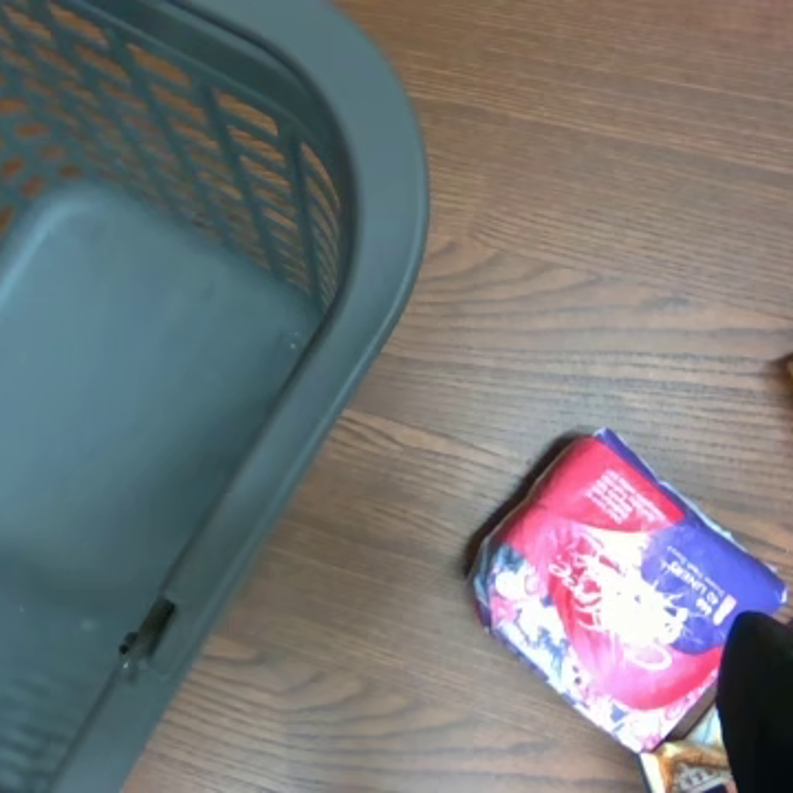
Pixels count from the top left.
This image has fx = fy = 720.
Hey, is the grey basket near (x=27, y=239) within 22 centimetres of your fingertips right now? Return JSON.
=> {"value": false}
